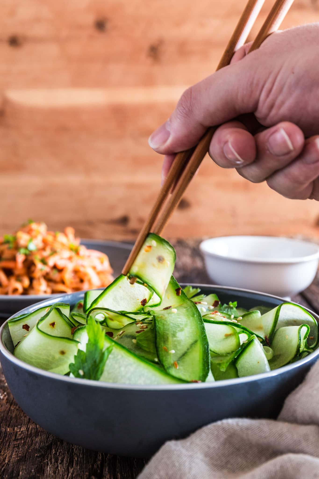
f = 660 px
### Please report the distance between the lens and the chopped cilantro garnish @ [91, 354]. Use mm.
Around 393 mm.

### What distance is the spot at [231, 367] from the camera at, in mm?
Around 427 mm.

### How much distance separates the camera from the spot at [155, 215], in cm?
Around 46.4 cm.

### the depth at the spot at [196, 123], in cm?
Around 49.7 cm.

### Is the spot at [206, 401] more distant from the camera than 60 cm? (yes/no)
No.

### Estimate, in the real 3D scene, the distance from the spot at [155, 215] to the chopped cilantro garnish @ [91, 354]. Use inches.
Around 4.6 in.

